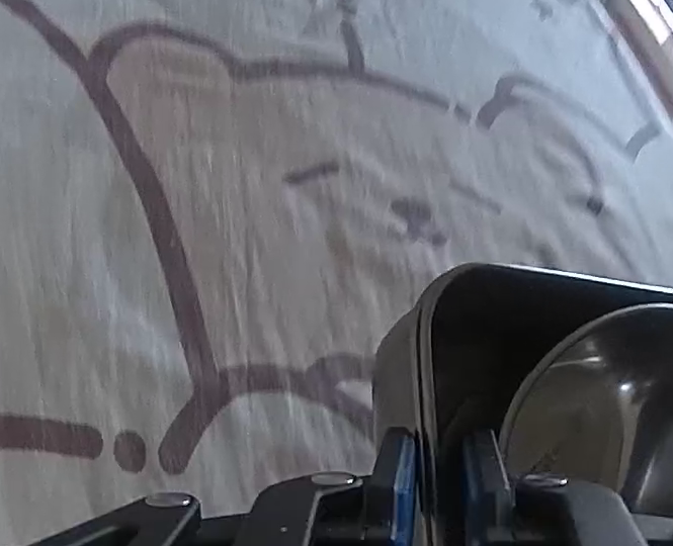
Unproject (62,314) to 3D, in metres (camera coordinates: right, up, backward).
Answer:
(-0.101, -0.015, -0.264)

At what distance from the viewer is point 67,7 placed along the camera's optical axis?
1.102 feet

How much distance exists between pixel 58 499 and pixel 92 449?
2.3 cm

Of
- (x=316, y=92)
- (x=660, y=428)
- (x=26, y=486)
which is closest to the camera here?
(x=660, y=428)

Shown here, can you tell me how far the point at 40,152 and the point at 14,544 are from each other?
155 mm

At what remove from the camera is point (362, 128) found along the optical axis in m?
0.394

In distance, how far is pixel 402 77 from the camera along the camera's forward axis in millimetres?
437

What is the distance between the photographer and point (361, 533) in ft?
0.321

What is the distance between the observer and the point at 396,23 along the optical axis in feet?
1.511

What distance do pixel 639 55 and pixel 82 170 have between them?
269.4 centimetres

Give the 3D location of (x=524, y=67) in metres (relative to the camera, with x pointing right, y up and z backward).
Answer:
(0.132, 0.148, -0.517)

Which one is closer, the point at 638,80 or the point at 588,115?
the point at 588,115

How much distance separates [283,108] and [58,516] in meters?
0.227

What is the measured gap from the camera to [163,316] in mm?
285

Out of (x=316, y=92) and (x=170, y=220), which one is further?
(x=316, y=92)

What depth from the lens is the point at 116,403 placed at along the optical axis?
0.846 ft

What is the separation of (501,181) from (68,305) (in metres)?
0.264

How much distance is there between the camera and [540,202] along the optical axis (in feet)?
1.443

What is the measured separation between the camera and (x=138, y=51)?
1.129 feet

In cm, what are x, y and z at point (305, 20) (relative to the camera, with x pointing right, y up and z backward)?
(-2.1, 14.5, -42.0)

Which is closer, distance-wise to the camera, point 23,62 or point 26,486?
point 26,486

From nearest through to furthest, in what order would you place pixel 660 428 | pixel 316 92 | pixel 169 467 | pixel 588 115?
pixel 660 428 < pixel 169 467 < pixel 316 92 < pixel 588 115

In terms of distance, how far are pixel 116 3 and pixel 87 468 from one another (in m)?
0.231
